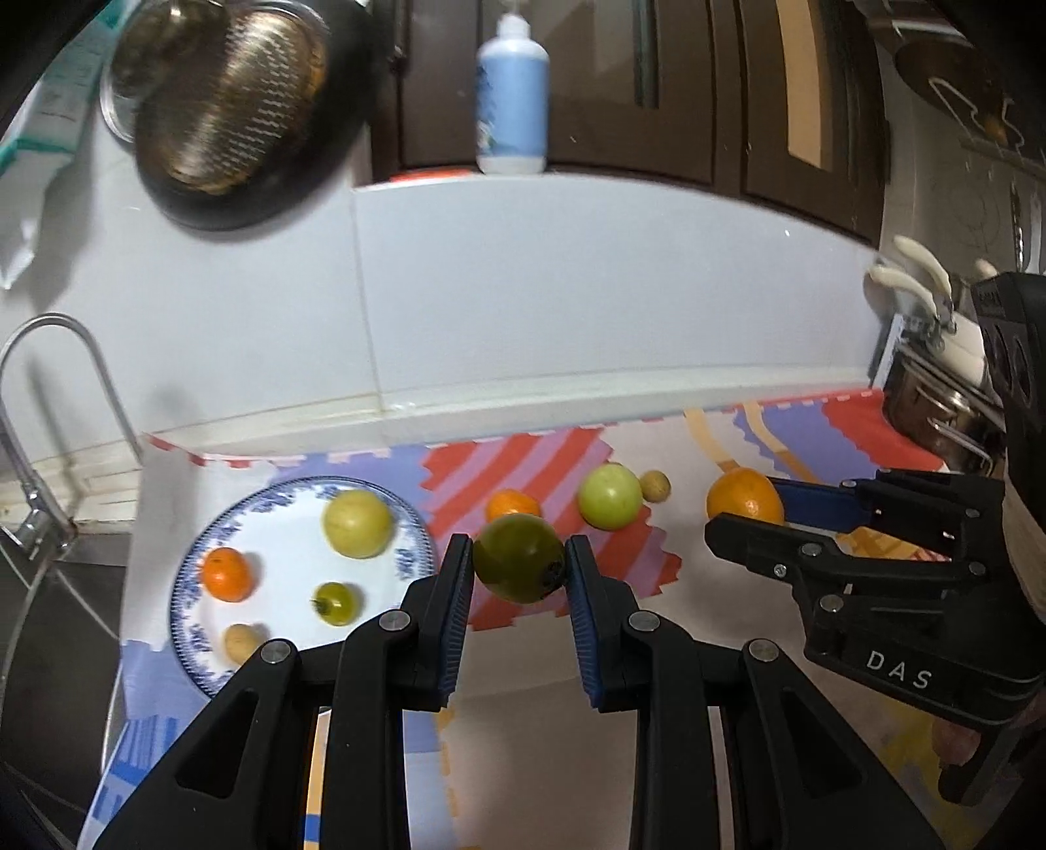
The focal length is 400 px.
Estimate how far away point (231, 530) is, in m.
0.28
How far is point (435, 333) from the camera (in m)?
0.33
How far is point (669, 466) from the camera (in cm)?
36.0
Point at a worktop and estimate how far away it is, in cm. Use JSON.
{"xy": [523, 707], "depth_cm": 18.9}
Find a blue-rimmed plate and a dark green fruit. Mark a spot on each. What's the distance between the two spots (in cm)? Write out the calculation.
Blue-rimmed plate: pixel (190, 589), depth ~ 21.9 cm
Dark green fruit: pixel (520, 556), depth ~ 10.8 cm
Difference in the image plane ~ 26.7 cm
Depth difference = 21.9 - 10.8 = 11.1 cm
Distance = sqrt(difference in the image plane**2 + depth difference**2) = sqrt(26.7**2 + 11.1**2) = 28.9 cm
